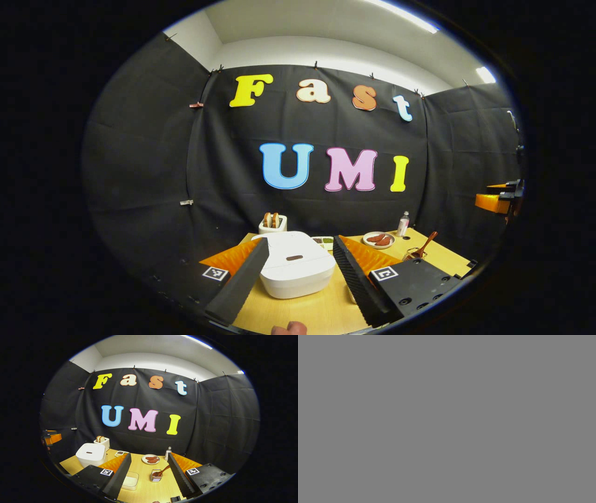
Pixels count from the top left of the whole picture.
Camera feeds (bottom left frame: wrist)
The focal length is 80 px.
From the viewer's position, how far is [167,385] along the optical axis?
39.10 inches

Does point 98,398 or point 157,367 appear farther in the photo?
point 157,367

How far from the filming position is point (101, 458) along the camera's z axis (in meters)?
0.36

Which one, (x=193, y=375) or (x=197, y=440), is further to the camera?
(x=193, y=375)

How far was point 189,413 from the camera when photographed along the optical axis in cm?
101.2

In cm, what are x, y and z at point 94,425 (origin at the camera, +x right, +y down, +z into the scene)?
(-77.5, 8.1, 85.8)

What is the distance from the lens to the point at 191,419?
100.9 centimetres

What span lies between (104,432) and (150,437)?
64.5 cm

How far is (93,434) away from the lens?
2.835 ft

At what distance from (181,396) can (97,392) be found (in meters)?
1.26

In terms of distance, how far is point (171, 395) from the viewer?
99.3 centimetres

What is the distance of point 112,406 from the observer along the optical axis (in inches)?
35.14

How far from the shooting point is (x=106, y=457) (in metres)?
0.51

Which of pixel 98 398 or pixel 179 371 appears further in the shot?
pixel 179 371

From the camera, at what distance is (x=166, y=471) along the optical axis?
0.51m

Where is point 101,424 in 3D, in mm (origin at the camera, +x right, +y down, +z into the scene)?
(-665, 65, 897)

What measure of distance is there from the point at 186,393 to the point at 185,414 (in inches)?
15.93

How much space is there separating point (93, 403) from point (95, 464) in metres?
0.93

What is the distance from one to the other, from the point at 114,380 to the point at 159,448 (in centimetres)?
130.3

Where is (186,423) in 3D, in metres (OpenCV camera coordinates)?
(0.541, 0.044, 0.999)

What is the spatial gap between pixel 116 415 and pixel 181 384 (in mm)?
1128
